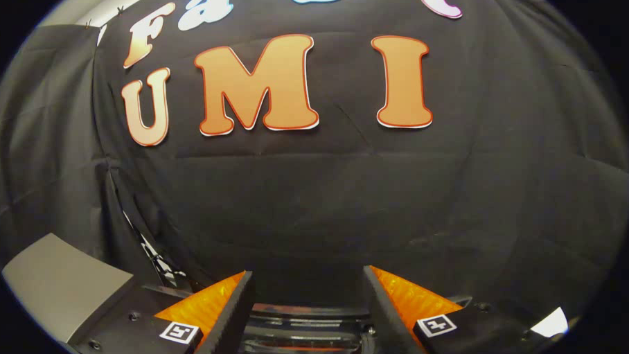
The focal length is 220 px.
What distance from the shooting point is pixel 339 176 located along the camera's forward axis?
62.0 centimetres

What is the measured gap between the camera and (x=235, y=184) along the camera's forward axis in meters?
0.668

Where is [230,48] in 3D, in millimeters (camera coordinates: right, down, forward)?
(-254, -455, 541)

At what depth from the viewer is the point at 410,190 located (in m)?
0.609

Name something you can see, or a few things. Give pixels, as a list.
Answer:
- flat grey slab [64, 285]
- small square black-and-white marker tag [180, 332]
- dark transparent lid panel [303, 333]

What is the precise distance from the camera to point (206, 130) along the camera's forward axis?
622 millimetres

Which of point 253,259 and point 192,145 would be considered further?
point 253,259

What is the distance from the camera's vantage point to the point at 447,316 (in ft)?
0.212

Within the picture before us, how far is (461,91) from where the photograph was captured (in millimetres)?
514

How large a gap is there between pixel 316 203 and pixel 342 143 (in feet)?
0.699

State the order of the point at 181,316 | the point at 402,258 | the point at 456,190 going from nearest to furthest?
the point at 181,316 → the point at 456,190 → the point at 402,258

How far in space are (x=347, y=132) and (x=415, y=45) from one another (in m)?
0.386

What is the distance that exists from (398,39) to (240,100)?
515mm

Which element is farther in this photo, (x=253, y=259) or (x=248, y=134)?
(x=253, y=259)

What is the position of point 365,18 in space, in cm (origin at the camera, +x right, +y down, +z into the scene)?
(15.8, -54.3, 48.4)

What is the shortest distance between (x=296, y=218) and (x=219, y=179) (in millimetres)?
284

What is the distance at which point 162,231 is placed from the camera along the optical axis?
0.908m

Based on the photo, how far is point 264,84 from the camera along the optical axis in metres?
0.567
